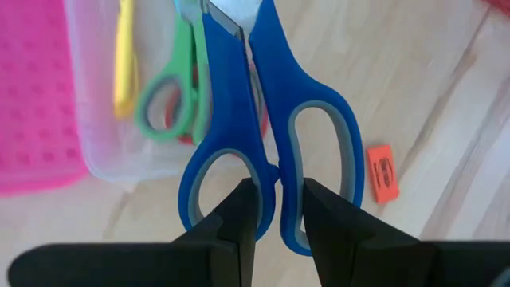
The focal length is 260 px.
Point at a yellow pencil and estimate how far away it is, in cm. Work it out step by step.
Position in the image: (124, 55)
Edges: (115, 59), (136, 59)
Span in pixels = 136 − 115 = 21 px
Physical span ≈ 1.4 cm
Depth = focal length × physical span ÷ span in pixels = 260 × 1.4 ÷ 21 = 17.3 cm
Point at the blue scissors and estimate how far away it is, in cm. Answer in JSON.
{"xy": [280, 118], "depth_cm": 9.3}
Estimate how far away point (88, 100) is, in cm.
19.1
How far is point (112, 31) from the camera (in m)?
0.191
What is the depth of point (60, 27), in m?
0.188
